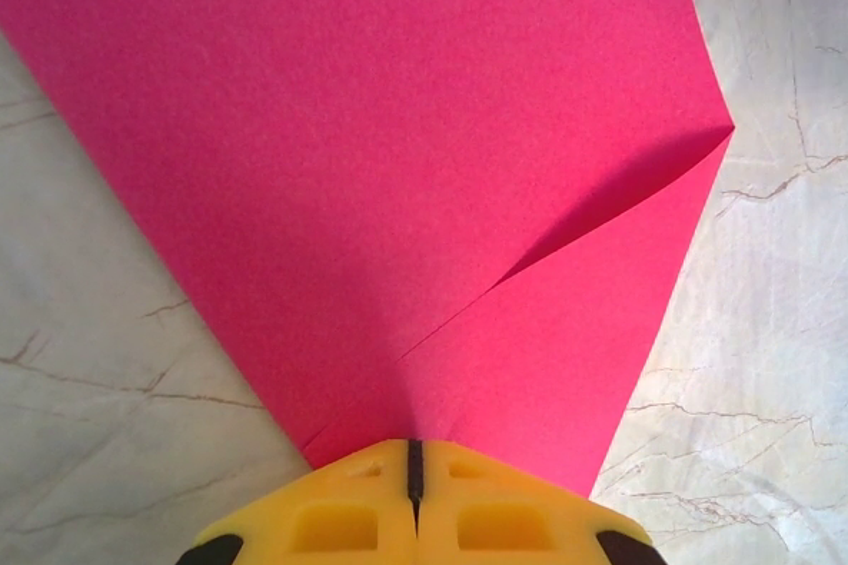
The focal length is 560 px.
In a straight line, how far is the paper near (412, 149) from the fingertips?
Close to 2.1 in.
